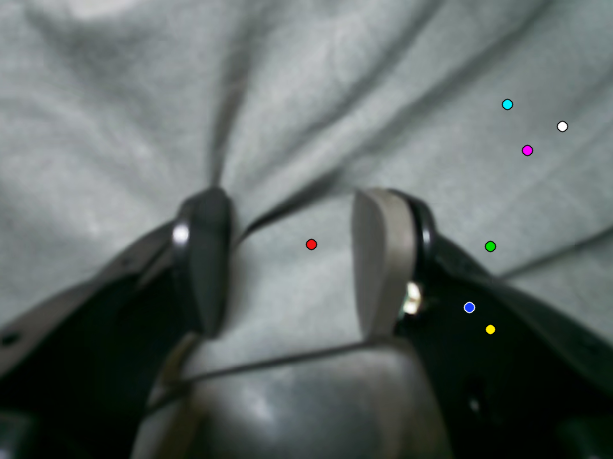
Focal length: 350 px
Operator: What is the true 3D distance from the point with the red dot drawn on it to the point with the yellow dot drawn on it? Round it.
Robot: roughly 0.06 metres
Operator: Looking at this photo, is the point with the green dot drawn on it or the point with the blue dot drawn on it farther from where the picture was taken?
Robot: the point with the green dot drawn on it
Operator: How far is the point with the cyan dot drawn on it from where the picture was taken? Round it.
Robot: roughly 0.11 metres
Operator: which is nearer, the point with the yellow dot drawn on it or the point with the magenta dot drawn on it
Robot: the point with the yellow dot drawn on it
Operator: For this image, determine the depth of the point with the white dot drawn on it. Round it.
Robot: roughly 0.11 metres
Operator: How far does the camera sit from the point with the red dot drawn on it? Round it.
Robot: roughly 0.11 metres
